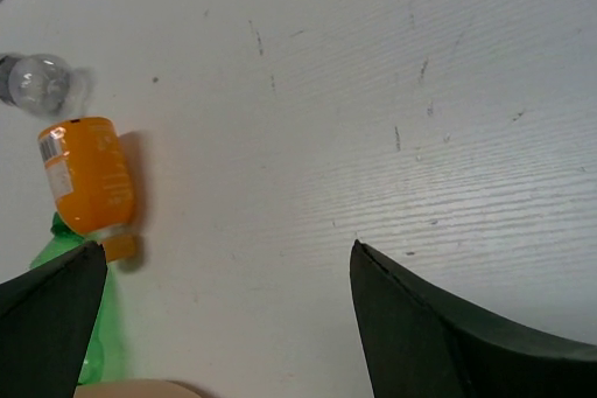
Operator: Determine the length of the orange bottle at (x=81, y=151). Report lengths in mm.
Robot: around 116 mm
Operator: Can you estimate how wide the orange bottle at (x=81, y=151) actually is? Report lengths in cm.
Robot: around 6.2 cm
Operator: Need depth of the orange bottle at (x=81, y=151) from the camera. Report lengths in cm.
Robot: around 35.8 cm
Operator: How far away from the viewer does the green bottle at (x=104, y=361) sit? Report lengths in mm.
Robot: around 400 mm
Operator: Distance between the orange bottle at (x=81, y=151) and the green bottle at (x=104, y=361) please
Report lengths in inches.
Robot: around 7.3 in
